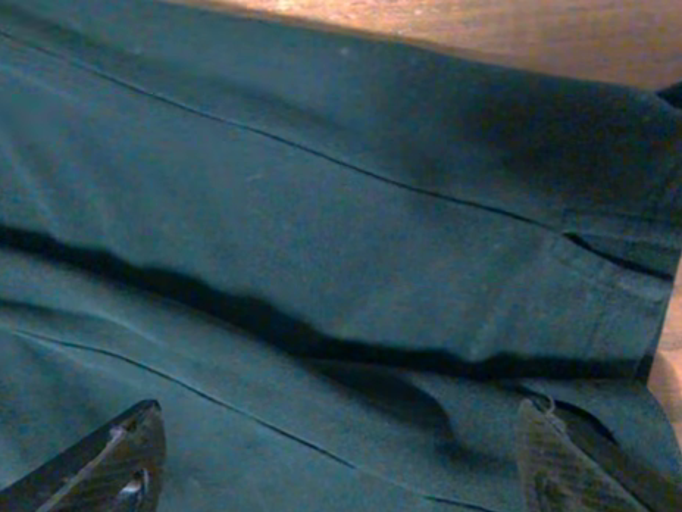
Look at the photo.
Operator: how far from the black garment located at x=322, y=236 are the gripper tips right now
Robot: About 11.9 centimeters
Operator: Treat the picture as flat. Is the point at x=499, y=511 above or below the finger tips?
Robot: Below
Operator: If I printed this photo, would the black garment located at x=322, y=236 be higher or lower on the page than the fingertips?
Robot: Higher
